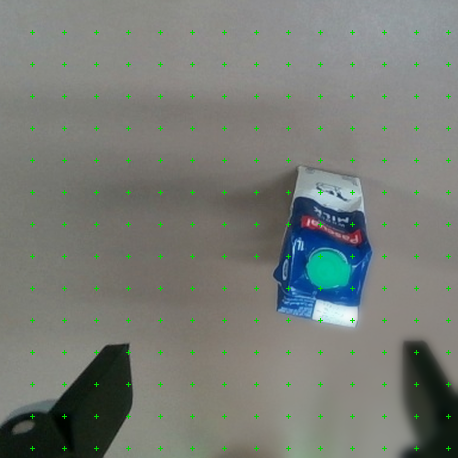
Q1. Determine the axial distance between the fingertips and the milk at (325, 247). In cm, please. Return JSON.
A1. {"value_cm": 21.8}

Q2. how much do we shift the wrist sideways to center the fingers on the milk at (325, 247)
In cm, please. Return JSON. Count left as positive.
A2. {"left_cm": -3.6}

